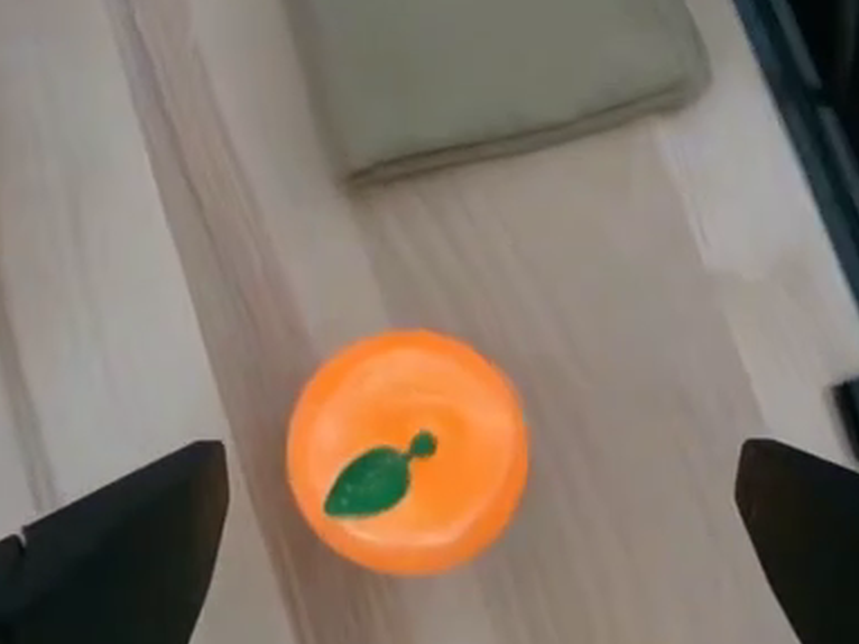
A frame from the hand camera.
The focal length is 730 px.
**Question:** Sideways adjustment for the orange ball? Give it in m.
**Answer:** Left 0.014 meters

**Question:** Quick one: depth of the orange ball? Give it in m.
**Answer:** 0.148 meters

